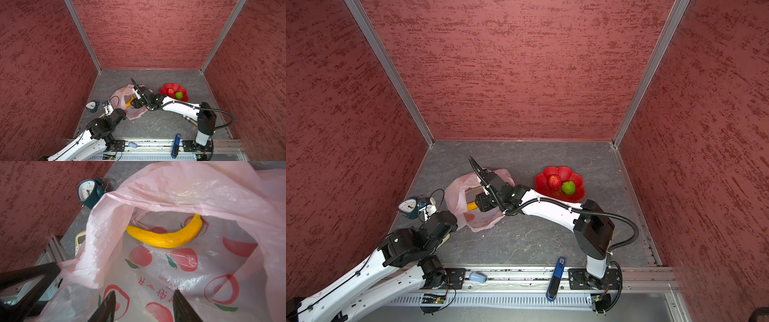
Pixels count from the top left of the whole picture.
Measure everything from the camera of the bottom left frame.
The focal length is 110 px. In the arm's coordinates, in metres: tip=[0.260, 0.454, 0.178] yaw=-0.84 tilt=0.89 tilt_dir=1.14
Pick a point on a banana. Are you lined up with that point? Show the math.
Banana: pixel (165, 239)
Where the gripper would land, going straight down: (174, 283)
Error right in the picture ≈ -0.004 m
Error up in the picture ≈ 0.087 m
Picture right, in the arm's axes = (cos(yaw), sin(yaw)) = (cos(-0.84), sin(-0.84)) = (0.667, -0.745)
Picture up, in the arm's axes = (-sin(yaw), cos(yaw)) = (0.745, 0.667)
Move = error right × picture right + error up × picture up = -0.004 × (0.667, -0.745) + 0.087 × (0.745, 0.667) = (0.062, 0.061) m
New position = tip + move = (0.260, 0.454) + (0.062, 0.061) = (0.322, 0.515) m
Length of the move = √(0.062² + 0.061²) = 0.087 m
Lined up (within 0.02 m)? 0.087 ≥ 0.02, so no
